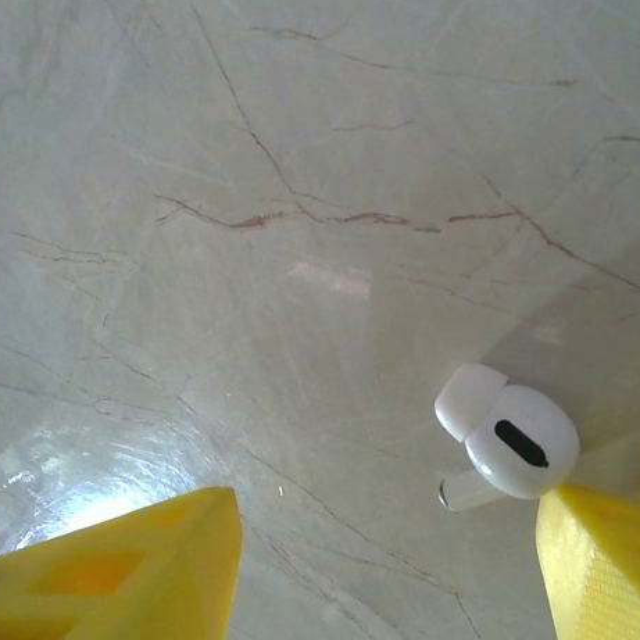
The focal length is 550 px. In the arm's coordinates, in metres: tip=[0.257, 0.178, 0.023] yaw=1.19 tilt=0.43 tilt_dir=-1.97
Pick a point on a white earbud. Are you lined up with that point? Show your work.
White earbud: pixel (518, 438)
Where the gripper would land: (418, 459)
Error right in the picture ≈ 0.019 m
Error up in the picture ≈ 0.016 m
Picture right, in the arm's axes = (cos(yaw), sin(yaw)) = (cos(1.19), sin(1.19)) = (0.372, 0.928)
Picture up, in the arm's axes = (-sin(yaw), cos(yaw)) = (-0.928, 0.372)
Move = error right × picture right + error up × picture up = 0.019 × (0.372, 0.928) + 0.016 × (-0.928, 0.372) = (-0.008, 0.024) m
Goal = tip + move = (0.257, 0.178) + (-0.008, 0.024) = (0.249, 0.202) m
Distance to move = √((-0.008)² + 0.024²) = 0.025 m
Lined up (within 0.02 m)? 0.025 ≥ 0.02, so no
